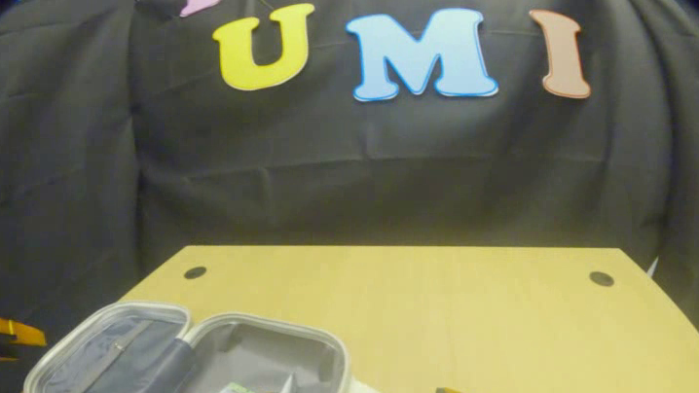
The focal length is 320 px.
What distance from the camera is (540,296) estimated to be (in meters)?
0.43

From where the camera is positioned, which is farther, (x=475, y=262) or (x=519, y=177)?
(x=519, y=177)

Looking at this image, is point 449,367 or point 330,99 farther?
point 330,99

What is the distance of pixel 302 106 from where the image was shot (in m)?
0.82

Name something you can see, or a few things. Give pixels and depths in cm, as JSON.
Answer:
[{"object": "wooden table", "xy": [527, 333], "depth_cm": 35.4}]

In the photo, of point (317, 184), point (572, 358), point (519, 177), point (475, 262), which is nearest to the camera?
point (572, 358)

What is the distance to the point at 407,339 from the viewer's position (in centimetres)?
38.3

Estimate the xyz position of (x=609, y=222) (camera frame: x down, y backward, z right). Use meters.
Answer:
(0.026, -0.636, 0.714)

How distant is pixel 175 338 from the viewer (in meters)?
0.32

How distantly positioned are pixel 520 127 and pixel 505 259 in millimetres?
376

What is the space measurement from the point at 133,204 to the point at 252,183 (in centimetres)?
52.2

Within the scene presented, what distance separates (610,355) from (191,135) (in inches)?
47.41

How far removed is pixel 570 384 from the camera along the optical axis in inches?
9.52

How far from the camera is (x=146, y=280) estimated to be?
0.65 meters

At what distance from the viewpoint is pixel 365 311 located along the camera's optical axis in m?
0.46

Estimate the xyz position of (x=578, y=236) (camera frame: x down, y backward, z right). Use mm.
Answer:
(84, -677, 624)

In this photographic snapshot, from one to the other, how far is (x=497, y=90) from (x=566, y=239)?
477mm

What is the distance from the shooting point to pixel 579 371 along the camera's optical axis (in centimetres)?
25.8
